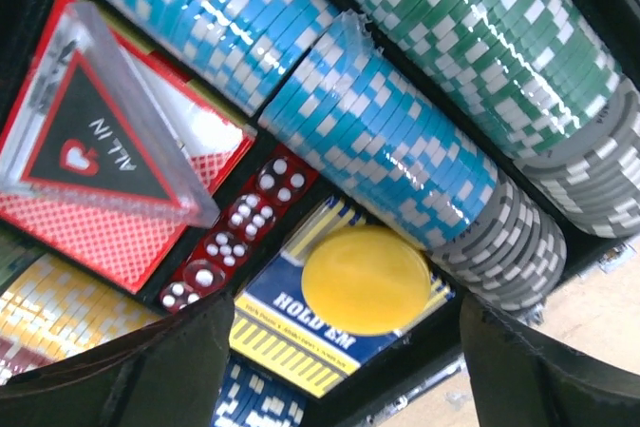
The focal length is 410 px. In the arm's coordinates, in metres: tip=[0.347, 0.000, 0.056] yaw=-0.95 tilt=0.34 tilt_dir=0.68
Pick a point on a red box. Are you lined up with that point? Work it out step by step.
Red box: pixel (103, 233)
Going straight down, the gripper lands at: (348, 286)
Offset right in the picture ~ -0.093 m
Offset up in the picture ~ 0.017 m
Picture right, in the arm's axes = (cos(yaw), sin(yaw)) = (cos(-0.95), sin(-0.95)) = (0.582, -0.813)
Picture up, in the arm's axes = (-sin(yaw), cos(yaw)) = (0.813, 0.582)
Move = offset right * picture right + offset up * picture up = -0.093 * (0.582, -0.813) + 0.017 * (0.813, 0.582) = (-0.040, 0.086) m
Goal = tip + move = (0.347, 0.000) + (-0.040, 0.086) = (0.307, 0.086) m
Length of the move = sqrt((-0.040)**2 + 0.086**2) = 0.095 m
Lined up (within 0.02 m)? 0.095 >= 0.02, so no
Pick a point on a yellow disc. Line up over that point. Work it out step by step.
Yellow disc: pixel (367, 278)
Going straight down, the gripper lands at: (348, 286)
Offset right in the picture ~ 0.008 m
Offset up in the picture ~ 0.004 m
Picture right, in the arm's axes = (cos(yaw), sin(yaw)) = (cos(-0.95), sin(-0.95)) = (0.582, -0.813)
Picture up, in the arm's axes = (-sin(yaw), cos(yaw)) = (0.813, 0.582)
Move = offset right * picture right + offset up * picture up = 0.008 * (0.582, -0.813) + 0.004 * (0.813, 0.582) = (0.008, -0.004) m
Goal = tip + move = (0.347, 0.000) + (0.008, -0.004) = (0.355, -0.004) m
Length of the move = sqrt(0.008**2 + (-0.004)**2) = 0.009 m
Lined up already (within 0.02 m)? 0.009 < 0.02, so yes
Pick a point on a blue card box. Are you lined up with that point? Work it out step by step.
Blue card box: pixel (287, 337)
Going straight down, the gripper lands at: (348, 286)
Offset right in the picture ~ -0.028 m
Offset up in the picture ~ -0.035 m
Picture right, in the arm's axes = (cos(yaw), sin(yaw)) = (cos(-0.95), sin(-0.95)) = (0.582, -0.813)
Picture up, in the arm's axes = (-sin(yaw), cos(yaw)) = (0.813, 0.582)
Move = offset right * picture right + offset up * picture up = -0.028 * (0.582, -0.813) + (-0.035) * (0.813, 0.582) = (-0.045, 0.002) m
Goal = tip + move = (0.347, 0.000) + (-0.045, 0.002) = (0.302, 0.002) m
Length of the move = sqrt((-0.045)**2 + 0.002**2) = 0.045 m
Lined up (within 0.02 m)? 0.045 >= 0.02, so no
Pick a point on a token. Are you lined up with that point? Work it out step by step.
Token: pixel (88, 143)
Going straight down, the gripper lands at: (348, 286)
Offset right in the picture ~ -0.078 m
Offset up in the picture ~ 0.056 m
Picture right, in the arm's axes = (cos(yaw), sin(yaw)) = (cos(-0.95), sin(-0.95)) = (0.582, -0.813)
Picture up, in the arm's axes = (-sin(yaw), cos(yaw)) = (0.813, 0.582)
Move = offset right * picture right + offset up * picture up = -0.078 * (0.582, -0.813) + 0.056 * (0.813, 0.582) = (0.000, 0.096) m
Goal = tip + move = (0.347, 0.000) + (0.000, 0.096) = (0.347, 0.096) m
Length of the move = sqrt(0.000**2 + 0.096**2) = 0.096 m
Lined up (within 0.02 m)? 0.096 >= 0.02, so no
